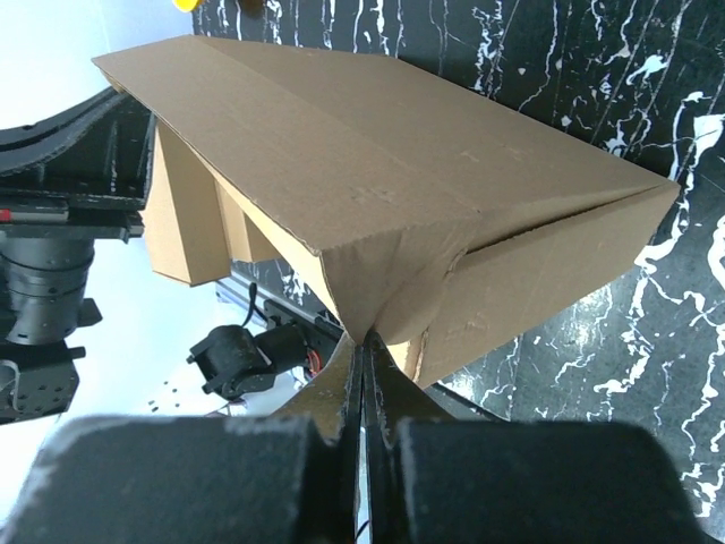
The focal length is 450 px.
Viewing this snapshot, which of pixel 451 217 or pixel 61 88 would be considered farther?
pixel 61 88

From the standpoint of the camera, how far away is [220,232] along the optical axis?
60.9cm

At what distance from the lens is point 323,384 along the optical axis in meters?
0.093

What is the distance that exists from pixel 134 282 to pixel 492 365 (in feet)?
2.091

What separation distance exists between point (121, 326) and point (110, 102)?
60.0 cm

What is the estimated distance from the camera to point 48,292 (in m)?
0.306

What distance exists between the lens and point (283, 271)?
2.106ft

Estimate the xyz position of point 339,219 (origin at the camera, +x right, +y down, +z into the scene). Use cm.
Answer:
(-0.8, -1.6, 12.7)

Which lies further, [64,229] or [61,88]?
[61,88]

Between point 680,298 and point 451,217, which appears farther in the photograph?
point 680,298

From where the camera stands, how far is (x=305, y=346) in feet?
2.024

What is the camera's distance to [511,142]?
0.236 m

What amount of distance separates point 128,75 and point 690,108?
29.5 centimetres

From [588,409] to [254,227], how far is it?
1.392ft

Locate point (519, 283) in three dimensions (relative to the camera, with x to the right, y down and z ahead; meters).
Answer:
(0.064, 0.003, 0.185)

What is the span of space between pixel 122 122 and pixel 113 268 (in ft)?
1.746

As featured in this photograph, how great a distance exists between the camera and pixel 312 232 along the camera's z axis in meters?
0.120

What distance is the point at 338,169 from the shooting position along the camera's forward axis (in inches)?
6.04

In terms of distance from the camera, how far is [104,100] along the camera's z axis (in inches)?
10.90

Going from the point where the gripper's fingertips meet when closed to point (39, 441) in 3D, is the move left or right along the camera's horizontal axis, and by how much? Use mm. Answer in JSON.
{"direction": "left", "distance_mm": 23}

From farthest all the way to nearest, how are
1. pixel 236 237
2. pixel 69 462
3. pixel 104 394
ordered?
1. pixel 104 394
2. pixel 236 237
3. pixel 69 462

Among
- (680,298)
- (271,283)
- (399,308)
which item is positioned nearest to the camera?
(399,308)

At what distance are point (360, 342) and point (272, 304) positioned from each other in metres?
0.571

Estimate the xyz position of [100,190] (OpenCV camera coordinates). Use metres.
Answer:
(-0.174, -0.056, 0.287)

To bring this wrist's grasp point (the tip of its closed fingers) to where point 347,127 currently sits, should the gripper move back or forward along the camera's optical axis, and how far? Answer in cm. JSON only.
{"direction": "forward", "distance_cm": 4.0}

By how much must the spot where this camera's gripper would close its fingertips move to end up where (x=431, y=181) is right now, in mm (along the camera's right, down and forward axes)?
(25, -54, 11)

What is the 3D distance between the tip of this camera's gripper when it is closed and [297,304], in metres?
0.498
